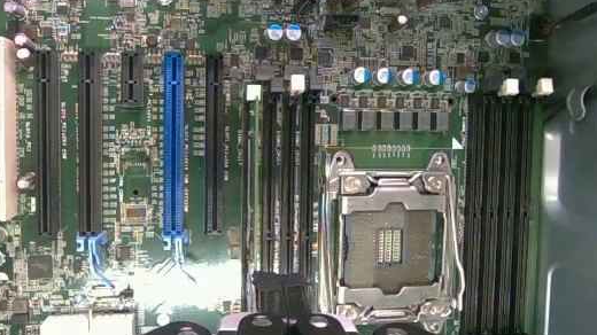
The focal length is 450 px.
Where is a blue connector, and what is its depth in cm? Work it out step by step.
Pixel: (172, 232)
Opposite edges: (173, 52), (173, 241)
Size in pixels = 241 − 52 = 189 px
Real size ≈ 9.4 cm
Depth = focal length × real size / size in pixels = 450 × 9.4 / 189 = 22.4 cm
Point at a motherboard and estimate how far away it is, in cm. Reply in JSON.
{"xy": [177, 137], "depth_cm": 22.4}
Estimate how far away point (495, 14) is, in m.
0.251
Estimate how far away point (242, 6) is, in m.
0.233
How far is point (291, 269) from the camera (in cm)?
24.1
